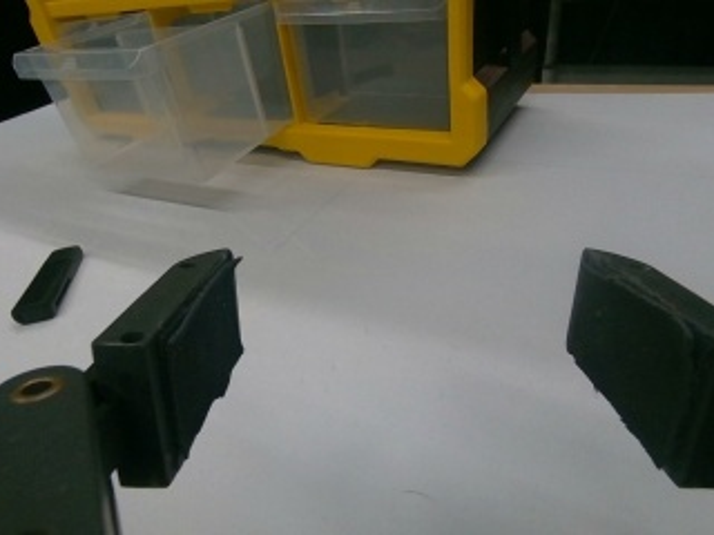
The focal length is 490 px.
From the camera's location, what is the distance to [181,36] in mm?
257

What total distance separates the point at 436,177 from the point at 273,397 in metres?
0.188

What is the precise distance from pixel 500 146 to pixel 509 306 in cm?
17.3

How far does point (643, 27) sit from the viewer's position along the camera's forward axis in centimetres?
124.0

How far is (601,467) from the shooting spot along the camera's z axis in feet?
0.471

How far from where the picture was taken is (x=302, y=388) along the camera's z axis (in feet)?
0.602

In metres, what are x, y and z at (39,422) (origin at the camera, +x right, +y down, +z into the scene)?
(-0.038, 0.019, 0.058)

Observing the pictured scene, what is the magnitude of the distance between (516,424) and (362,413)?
52 millimetres

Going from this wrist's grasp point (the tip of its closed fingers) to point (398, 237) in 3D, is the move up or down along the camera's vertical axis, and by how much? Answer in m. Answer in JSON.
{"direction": "up", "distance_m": 0.023}

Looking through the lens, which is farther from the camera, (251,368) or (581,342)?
(251,368)

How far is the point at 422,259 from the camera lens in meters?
0.242

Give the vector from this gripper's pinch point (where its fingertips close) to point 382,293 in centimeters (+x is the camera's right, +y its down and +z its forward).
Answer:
(0.1, 0.5, 11.2)

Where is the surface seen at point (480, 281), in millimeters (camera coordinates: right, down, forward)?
(57, 7, 222)

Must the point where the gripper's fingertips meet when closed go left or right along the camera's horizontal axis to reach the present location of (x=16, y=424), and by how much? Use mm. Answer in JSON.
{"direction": "left", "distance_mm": 51}

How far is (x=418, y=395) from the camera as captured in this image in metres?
0.174

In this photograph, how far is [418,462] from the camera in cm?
15.3

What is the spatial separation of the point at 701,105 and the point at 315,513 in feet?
1.288

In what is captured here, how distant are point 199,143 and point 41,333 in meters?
0.131

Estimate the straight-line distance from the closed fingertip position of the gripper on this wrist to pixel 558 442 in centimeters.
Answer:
8.3

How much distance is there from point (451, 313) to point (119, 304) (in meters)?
0.163

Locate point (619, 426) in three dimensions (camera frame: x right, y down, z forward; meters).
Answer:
(0.084, 0.051, 0.154)

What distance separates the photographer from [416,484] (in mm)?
147

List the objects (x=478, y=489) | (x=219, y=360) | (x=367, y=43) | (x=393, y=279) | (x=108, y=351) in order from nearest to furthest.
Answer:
(x=108, y=351) < (x=219, y=360) < (x=478, y=489) < (x=393, y=279) < (x=367, y=43)

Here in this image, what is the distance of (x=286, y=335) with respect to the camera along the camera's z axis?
20.9 cm

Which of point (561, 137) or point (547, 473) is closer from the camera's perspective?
point (547, 473)

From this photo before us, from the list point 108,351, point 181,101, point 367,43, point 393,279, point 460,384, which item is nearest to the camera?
point 108,351
